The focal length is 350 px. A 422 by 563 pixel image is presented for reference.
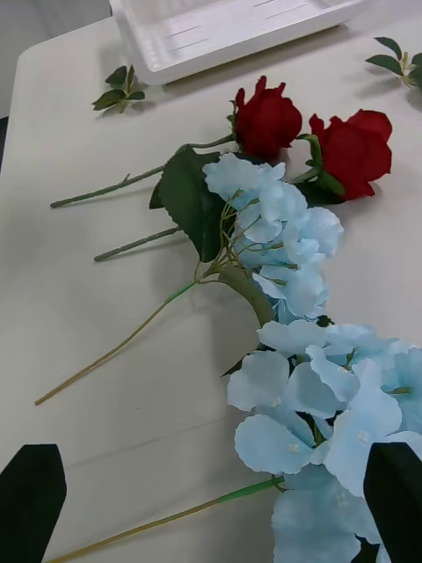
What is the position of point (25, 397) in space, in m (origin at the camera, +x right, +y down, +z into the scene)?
(-0.162, 0.102, 0.307)

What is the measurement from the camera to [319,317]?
0.283 m

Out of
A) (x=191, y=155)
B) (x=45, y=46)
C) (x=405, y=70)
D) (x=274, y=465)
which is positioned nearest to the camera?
(x=274, y=465)

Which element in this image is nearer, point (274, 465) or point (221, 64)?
point (274, 465)

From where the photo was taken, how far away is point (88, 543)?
0.237 meters

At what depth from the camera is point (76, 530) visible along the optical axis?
0.243m

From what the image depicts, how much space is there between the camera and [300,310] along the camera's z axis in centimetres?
24.4

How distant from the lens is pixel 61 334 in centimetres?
33.5

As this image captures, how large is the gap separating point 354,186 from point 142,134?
12.15 inches

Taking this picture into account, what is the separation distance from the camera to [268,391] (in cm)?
18.3

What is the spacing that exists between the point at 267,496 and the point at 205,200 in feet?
0.783

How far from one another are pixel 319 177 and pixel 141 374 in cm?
25.1

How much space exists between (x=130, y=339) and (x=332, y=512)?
218 millimetres

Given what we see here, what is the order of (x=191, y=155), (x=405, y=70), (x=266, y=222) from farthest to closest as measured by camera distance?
(x=405, y=70)
(x=191, y=155)
(x=266, y=222)

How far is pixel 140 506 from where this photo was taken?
9.56 inches

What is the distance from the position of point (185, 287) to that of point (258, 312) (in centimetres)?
12.8

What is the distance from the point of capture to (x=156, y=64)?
1.875 ft

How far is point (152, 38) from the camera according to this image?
63.1 cm

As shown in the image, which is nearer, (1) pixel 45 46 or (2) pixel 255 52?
(2) pixel 255 52

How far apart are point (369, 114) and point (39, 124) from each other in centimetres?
50.8

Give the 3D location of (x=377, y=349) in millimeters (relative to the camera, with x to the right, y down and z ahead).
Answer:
(97, 38, 196)

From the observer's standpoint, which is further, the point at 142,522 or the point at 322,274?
the point at 322,274

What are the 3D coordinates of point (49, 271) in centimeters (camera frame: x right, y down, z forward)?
(-17.5, -1.3, 38.4)
